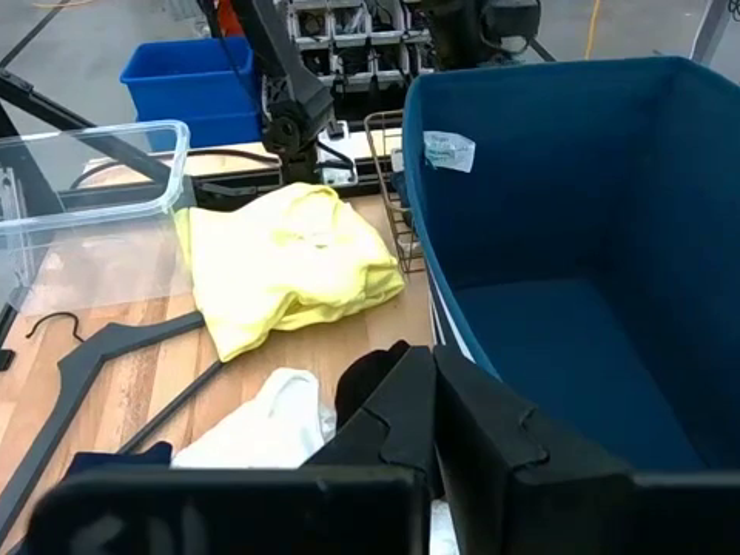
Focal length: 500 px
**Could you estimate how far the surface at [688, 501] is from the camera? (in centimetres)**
Roughly 3.4 cm from the viewpoint.

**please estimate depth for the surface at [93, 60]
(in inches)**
It's 124.5 in away.

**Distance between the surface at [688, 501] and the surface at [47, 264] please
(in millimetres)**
Somewhere around 649 mm.

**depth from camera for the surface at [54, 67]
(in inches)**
123.1 in.

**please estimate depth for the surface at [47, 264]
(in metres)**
Roughly 0.557 m.

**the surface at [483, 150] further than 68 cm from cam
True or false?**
False.

